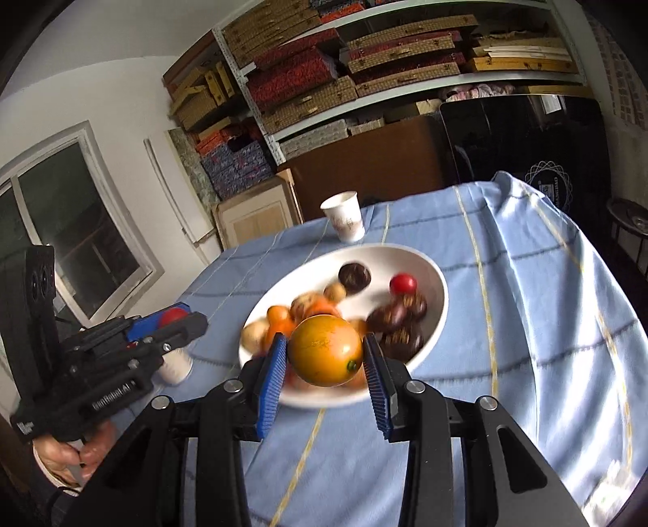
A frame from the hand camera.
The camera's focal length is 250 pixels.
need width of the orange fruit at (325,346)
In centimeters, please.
~4 centimetres
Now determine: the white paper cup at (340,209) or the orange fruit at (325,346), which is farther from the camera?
The white paper cup
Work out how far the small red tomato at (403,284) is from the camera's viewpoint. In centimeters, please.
~27 centimetres
